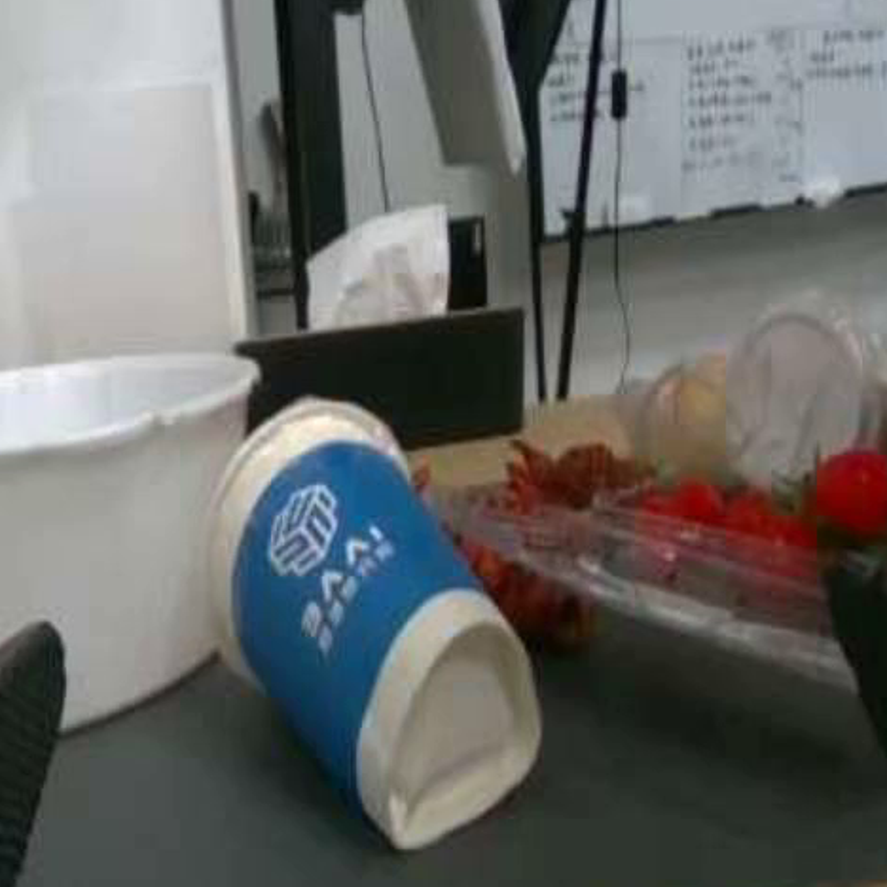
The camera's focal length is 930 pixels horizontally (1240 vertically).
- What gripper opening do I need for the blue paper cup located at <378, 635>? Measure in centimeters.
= 7.8
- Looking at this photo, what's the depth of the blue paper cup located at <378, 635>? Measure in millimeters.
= 263
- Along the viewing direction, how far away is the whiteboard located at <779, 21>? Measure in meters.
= 2.526
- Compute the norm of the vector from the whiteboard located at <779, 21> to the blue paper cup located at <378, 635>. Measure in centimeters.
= 276.7
